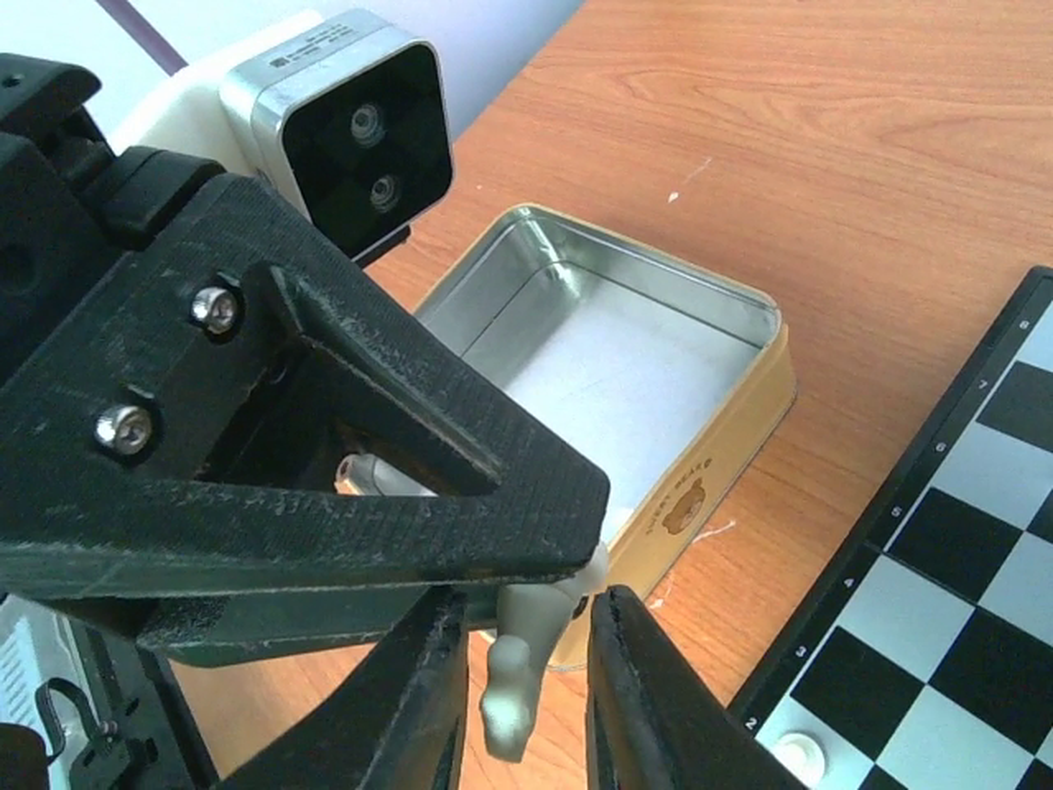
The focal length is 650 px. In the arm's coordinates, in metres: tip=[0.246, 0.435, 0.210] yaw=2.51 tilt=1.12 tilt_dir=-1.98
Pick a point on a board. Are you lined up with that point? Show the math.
Board: pixel (909, 667)
Spot straight below the gripper: (535, 611)
Offset right in the image ≈ 0.057 m
Offset up in the image ≈ 0.018 m, after correcting for the viewing angle (in raw pixels, the point is below the landing spot)
Image right, in the arm's axes = (cos(yaw), sin(yaw)) = (cos(2.51), sin(2.51)) = (-0.807, 0.590)
Image up, in the arm's axes = (-sin(yaw), cos(yaw)) = (-0.590, -0.807)
Move = offset right × image right + offset up × image up = 0.057 × (-0.807, 0.590) + 0.018 × (-0.590, -0.807) = (-0.057, 0.019) m
Goal = tip + move = (0.246, 0.435) + (-0.057, 0.019) = (0.189, 0.454) m
Length of the move = √((-0.057)² + 0.019²) = 0.060 m
Lined up (within 0.02 m)? 0.060 ≥ 0.02, so no
